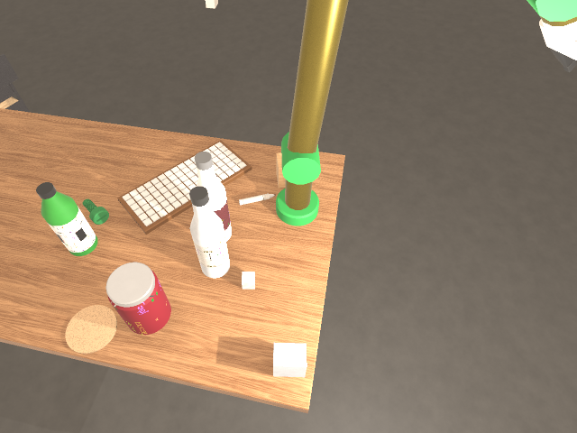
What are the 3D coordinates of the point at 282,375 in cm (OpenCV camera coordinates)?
(-1.0, 27.4, 69.2)

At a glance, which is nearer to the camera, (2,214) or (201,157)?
(201,157)

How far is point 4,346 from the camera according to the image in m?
1.35

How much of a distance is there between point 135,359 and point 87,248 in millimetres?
269

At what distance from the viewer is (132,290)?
64.3 centimetres

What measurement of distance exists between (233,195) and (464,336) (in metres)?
1.00

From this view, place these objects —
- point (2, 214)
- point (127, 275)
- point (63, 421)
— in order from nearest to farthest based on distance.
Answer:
point (127, 275) → point (2, 214) → point (63, 421)

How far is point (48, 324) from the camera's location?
2.425 feet

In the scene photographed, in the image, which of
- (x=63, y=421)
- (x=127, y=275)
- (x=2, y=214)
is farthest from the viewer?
(x=63, y=421)

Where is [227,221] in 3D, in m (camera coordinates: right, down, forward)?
(-0.126, 0.010, 0.824)

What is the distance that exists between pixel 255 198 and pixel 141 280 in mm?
352

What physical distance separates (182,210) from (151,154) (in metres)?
0.22

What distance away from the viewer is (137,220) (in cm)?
87.5

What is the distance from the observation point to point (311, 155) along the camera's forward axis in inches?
29.35

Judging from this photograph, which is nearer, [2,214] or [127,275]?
[127,275]

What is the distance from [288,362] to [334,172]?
1.636 ft

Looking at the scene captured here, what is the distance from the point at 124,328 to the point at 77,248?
0.21m

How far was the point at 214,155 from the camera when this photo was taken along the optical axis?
39.36 inches

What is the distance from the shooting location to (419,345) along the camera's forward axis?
4.601 feet

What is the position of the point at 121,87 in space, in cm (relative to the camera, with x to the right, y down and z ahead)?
(-96.7, -75.0, 226.6)

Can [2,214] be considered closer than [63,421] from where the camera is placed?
Yes

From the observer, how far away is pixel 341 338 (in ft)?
4.61

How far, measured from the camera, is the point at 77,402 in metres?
1.25
